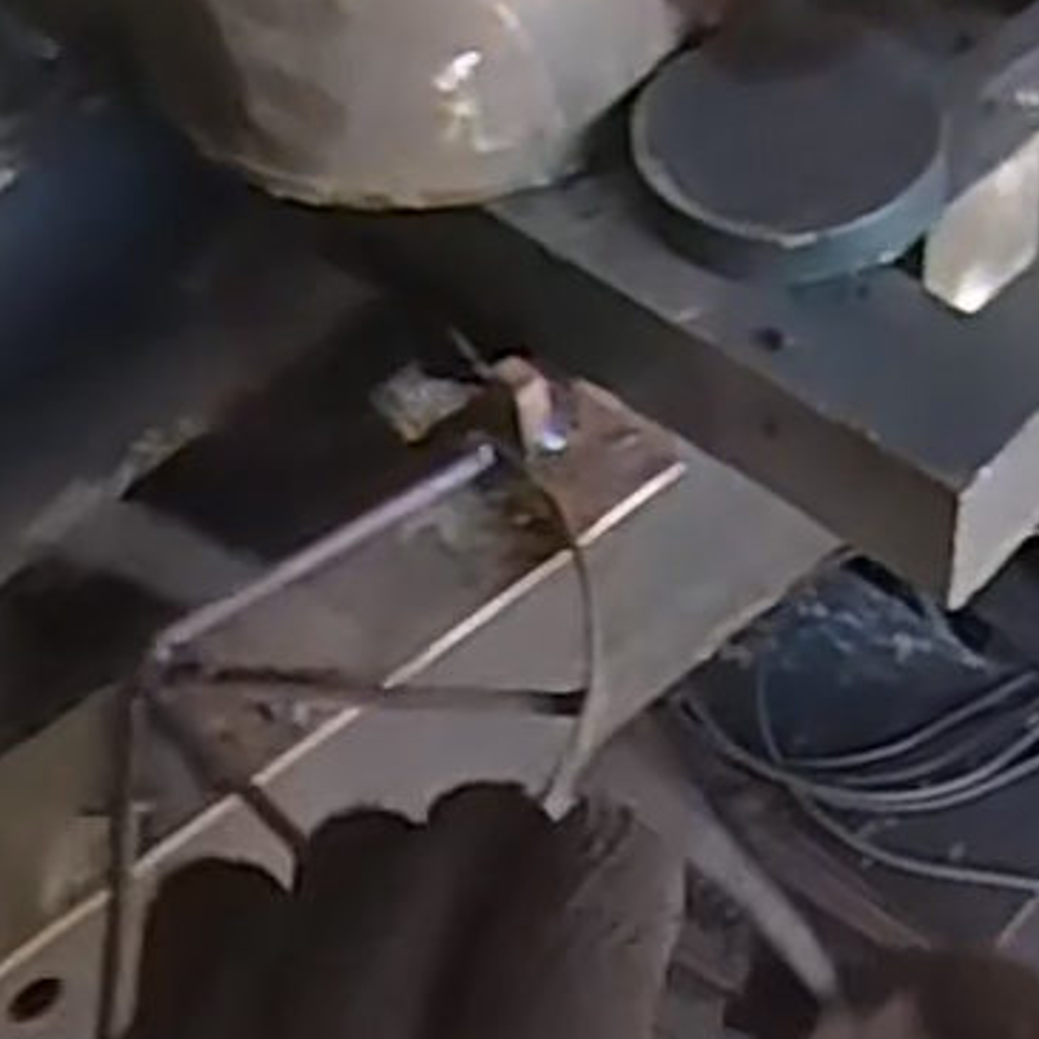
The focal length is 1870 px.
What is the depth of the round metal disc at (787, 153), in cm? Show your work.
Endpoints: (628, 151), (944, 151)
Real size ≈ 8.3 cm
Apparent size = 944 − 628 = 316 px
Distance = focal length × real size / apparent size = 1870 × 8.3 / 316 = 49.1 cm
